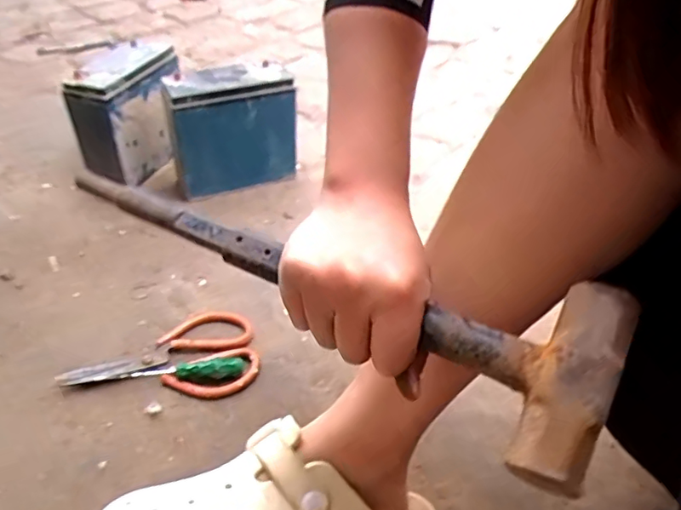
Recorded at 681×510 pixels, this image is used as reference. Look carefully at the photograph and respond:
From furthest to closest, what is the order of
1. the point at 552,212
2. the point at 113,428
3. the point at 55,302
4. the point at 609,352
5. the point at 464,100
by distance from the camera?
the point at 464,100, the point at 55,302, the point at 113,428, the point at 552,212, the point at 609,352

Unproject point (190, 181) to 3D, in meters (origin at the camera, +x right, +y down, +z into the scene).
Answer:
(-0.215, -0.105, 0.783)

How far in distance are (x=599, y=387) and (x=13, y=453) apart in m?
0.51

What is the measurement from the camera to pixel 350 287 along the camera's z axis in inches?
11.05

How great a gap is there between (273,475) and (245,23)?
122.4cm

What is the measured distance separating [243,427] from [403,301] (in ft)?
1.06

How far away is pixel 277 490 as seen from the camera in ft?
1.25

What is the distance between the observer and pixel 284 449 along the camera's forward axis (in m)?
0.39

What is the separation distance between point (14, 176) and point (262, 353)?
0.54 metres

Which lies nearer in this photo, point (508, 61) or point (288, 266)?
point (288, 266)

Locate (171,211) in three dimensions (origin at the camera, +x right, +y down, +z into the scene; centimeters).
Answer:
(-11.3, -2.9, 36.6)

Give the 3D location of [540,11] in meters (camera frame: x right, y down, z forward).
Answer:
(0.520, -0.635, 1.427)

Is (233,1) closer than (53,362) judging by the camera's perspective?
No

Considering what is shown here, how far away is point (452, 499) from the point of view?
1.627 ft

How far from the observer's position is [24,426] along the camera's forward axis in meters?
0.53

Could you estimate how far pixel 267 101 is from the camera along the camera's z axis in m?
0.78

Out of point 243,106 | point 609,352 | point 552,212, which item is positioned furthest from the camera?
point 243,106

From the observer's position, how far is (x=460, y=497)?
49.7 cm

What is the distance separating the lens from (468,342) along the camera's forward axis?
0.29 meters

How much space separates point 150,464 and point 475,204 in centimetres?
38.5

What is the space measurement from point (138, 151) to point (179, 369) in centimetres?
39.7

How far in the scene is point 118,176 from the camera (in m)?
0.82

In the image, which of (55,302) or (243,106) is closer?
(55,302)
